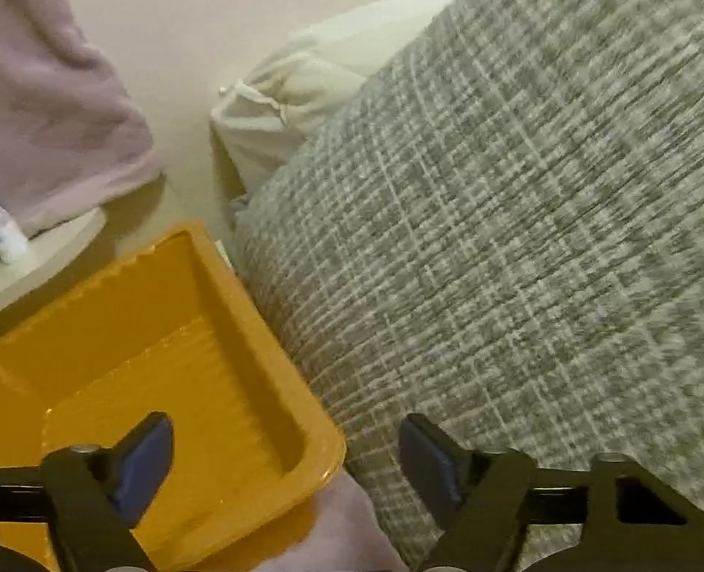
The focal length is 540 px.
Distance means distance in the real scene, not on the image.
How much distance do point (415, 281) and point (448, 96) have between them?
0.260 ft

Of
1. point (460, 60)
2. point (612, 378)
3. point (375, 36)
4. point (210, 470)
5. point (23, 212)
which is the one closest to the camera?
point (612, 378)

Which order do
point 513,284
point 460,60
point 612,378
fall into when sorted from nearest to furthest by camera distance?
point 612,378 < point 513,284 < point 460,60

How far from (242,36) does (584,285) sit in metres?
0.38

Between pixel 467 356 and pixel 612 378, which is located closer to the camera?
pixel 612 378

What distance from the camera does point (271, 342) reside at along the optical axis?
230 mm

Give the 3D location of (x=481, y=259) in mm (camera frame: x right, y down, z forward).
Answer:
(49, -10, 200)

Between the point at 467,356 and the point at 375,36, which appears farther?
the point at 375,36

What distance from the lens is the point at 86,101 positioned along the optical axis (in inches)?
14.40

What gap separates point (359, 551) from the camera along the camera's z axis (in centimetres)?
21.3

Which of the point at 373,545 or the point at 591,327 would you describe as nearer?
the point at 591,327

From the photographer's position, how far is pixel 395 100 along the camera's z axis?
0.25 m

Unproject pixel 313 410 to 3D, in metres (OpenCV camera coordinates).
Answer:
(-0.013, 0.044, 0.191)

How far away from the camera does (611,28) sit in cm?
16.7

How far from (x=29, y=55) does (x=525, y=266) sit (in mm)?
376

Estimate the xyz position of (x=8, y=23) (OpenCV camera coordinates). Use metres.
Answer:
(-0.251, -0.201, 0.315)

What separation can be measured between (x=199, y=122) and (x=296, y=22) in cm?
12.6

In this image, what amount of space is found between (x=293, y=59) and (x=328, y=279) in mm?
176

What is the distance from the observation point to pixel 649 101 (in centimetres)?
15.8

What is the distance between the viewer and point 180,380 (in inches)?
13.19

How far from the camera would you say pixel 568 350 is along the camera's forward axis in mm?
175

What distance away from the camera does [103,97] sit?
371 mm

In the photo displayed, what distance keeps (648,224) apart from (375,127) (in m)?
0.14
